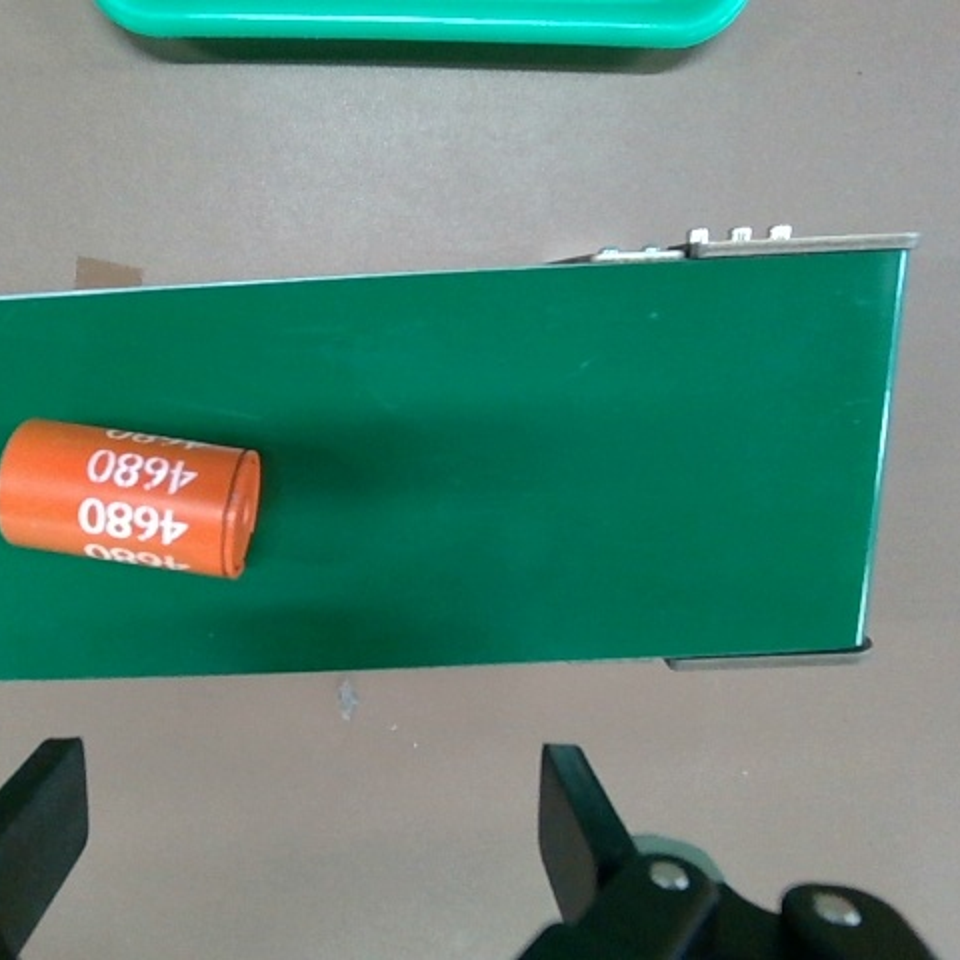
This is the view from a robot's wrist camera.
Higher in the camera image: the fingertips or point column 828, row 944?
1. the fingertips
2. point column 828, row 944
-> 1
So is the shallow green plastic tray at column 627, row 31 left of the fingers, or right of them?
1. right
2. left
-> 1
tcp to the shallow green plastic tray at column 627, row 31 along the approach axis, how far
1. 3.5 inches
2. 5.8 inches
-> 2
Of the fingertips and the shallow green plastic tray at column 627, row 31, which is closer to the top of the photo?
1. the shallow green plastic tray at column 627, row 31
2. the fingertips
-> 1
